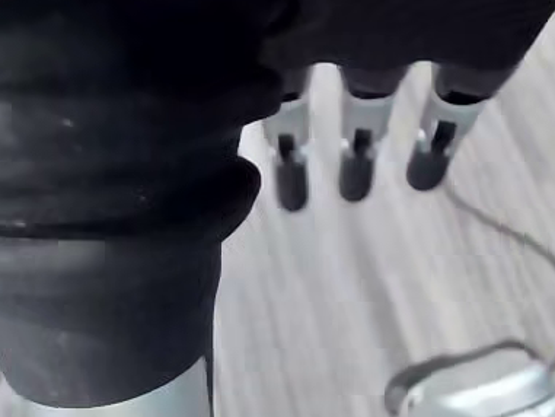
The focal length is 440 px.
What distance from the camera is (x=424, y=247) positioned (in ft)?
1.889

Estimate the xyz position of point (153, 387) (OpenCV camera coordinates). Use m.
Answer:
(-0.018, 0.026, 0.063)

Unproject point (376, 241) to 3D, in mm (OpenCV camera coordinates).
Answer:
(139, 47, 601)

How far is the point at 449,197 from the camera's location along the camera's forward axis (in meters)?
0.581

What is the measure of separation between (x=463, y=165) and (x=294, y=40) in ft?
1.900

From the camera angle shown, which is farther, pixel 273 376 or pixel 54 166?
pixel 273 376

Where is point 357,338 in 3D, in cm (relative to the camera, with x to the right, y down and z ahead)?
(10.8, 17.8, 57.3)

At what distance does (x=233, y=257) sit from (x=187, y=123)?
633mm

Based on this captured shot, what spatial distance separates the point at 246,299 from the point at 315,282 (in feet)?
0.355

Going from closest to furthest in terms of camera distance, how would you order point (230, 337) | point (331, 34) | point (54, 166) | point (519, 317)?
point (54, 166), point (331, 34), point (519, 317), point (230, 337)

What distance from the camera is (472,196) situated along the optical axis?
0.571 metres

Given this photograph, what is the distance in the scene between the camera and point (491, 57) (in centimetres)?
9.1

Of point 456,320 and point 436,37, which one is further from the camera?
point 456,320

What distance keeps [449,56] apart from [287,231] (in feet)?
1.869

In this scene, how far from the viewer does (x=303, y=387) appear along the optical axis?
0.583m

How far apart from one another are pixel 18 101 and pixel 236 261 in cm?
63.5

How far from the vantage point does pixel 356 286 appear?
23.39 inches

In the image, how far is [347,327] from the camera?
0.583 metres

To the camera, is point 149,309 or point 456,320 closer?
point 149,309

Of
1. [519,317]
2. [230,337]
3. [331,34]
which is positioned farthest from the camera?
[230,337]

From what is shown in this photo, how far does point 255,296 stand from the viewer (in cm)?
64.5

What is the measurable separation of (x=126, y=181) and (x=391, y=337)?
563 mm

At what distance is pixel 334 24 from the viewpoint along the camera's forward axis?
0.069m
